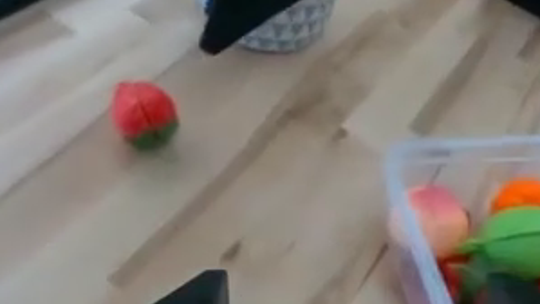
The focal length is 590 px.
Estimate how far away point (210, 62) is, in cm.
50.2
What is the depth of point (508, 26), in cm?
65.4
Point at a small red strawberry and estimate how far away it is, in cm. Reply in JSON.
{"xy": [145, 118], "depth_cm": 40.2}
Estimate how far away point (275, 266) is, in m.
0.40
